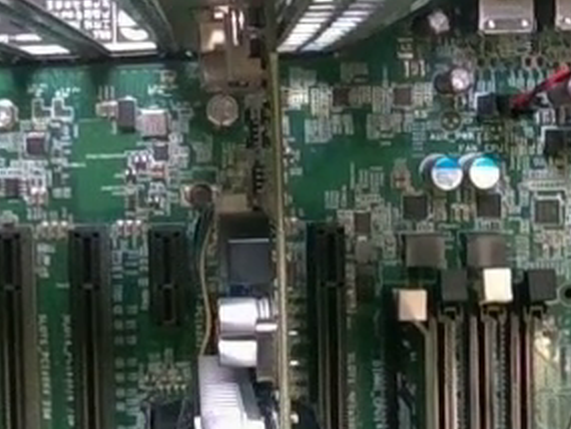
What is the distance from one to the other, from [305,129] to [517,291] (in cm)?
6.5

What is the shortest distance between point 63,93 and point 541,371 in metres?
0.145

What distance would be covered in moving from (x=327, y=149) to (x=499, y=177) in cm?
4.5

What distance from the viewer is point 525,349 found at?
214 millimetres

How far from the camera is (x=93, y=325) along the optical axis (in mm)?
206

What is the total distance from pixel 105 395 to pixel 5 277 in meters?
0.041

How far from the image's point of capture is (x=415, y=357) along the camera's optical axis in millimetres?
192

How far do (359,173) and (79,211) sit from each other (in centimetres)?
7.5

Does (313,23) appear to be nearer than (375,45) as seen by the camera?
Yes

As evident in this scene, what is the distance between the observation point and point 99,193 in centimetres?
20.6

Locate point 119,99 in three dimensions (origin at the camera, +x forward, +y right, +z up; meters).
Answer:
(0.204, -0.044, 0.030)

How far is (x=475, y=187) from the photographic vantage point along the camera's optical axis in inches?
8.11

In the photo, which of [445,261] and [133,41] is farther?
[445,261]

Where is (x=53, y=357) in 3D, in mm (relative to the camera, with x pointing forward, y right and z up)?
(210, -62, -38)

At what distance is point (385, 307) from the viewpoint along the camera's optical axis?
0.215 m

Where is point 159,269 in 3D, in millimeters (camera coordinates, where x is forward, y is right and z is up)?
(201, -32, -14)

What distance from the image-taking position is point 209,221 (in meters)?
0.209

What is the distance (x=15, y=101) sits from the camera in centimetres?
20.2

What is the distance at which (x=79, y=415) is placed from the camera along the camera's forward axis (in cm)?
21.0

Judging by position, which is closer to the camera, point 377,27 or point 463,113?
point 377,27

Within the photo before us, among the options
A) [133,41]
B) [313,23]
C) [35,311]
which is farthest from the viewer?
[35,311]

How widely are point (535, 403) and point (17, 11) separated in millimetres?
166

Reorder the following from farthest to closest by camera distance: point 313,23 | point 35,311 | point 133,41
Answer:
1. point 35,311
2. point 133,41
3. point 313,23
